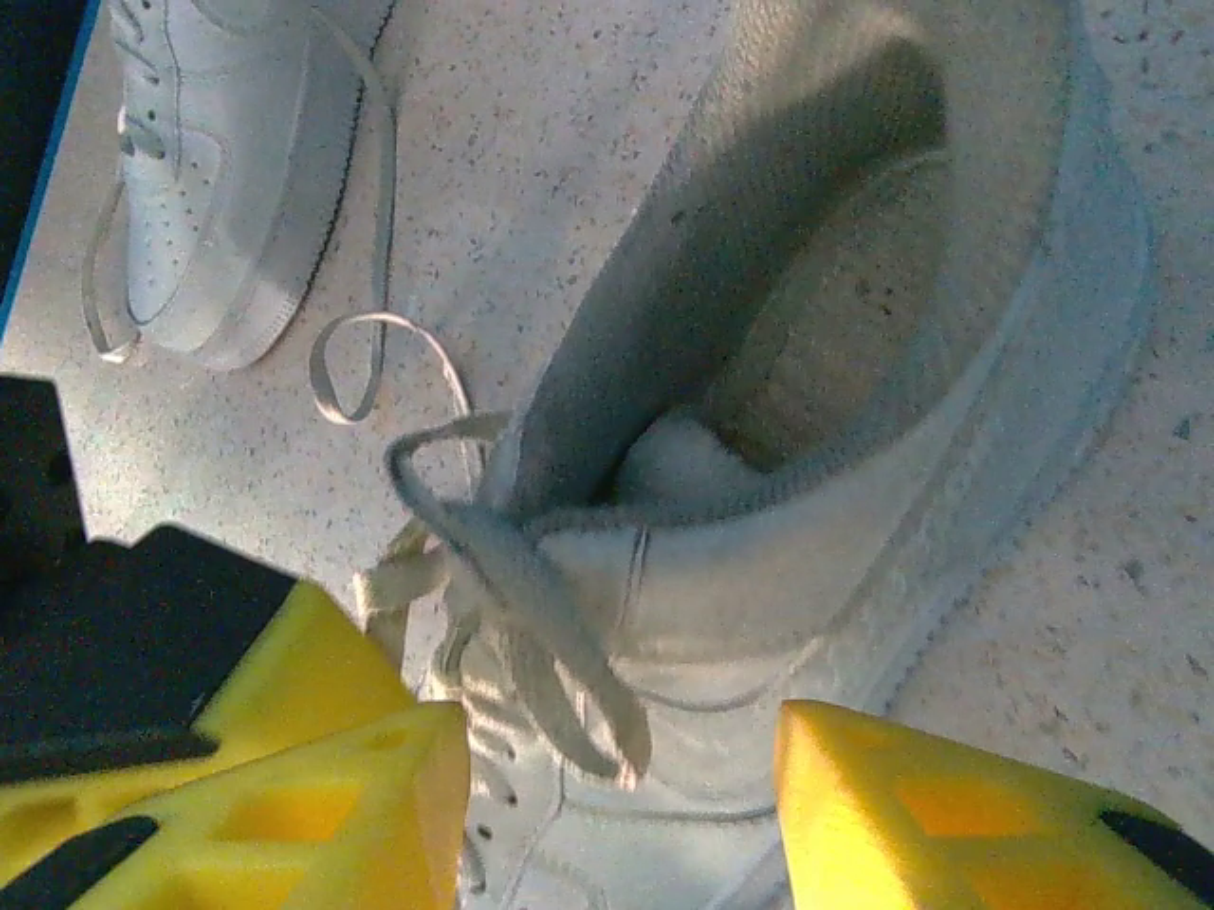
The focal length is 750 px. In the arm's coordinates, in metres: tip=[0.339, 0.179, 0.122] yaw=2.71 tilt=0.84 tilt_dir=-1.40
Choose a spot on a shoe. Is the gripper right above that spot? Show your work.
Shoe: at (892, 455)
Where the gripper would land: (737, 706)
Offset right in the picture ≈ 0.031 m
Offset up in the picture ≈ 0.036 m
Picture right, in the arm's axes = (cos(yaw), sin(yaw)) = (cos(2.71), sin(2.71)) = (-0.908, 0.418)
Picture up, in the arm's axes = (-sin(yaw), cos(yaw)) = (-0.418, -0.908)
Move = offset right × picture right + offset up × picture up = 0.031 × (-0.908, 0.418) + 0.036 × (-0.418, -0.908) = (-0.043, -0.020) m
Goal = tip + move = (0.339, 0.179) + (-0.043, -0.020) = (0.296, 0.159) m
Length of the move = √((-0.043)² + (-0.020)²) = 0.047 m
Lined up (within 0.02 m)? 0.047 ≥ 0.02, so no
